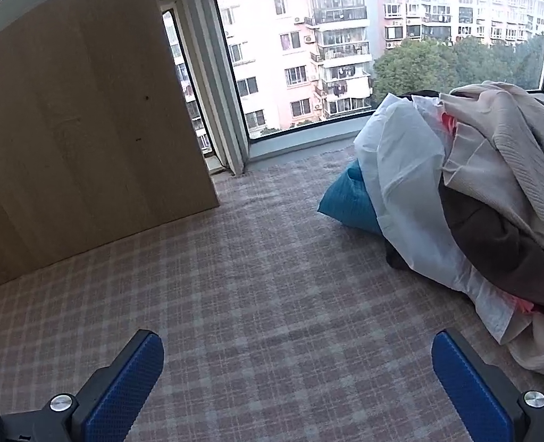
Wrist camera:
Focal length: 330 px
Q: From the camera, how far is the point at (186,309) in cm? No need to be exact. Digits only.
A: 38
Q: Depth of the point at (202,345) from the viewer in cm? No need to be exact. Digits only.
A: 34
Q: what is the distance from camera to the point at (278,115) minus the distance to the point at (477,172)
(in cm) No need to be exact. Digits only.
A: 30
Q: what is distance of the point at (382,363) to the camera
(in cm) No need to be exact. Digits only.
A: 29
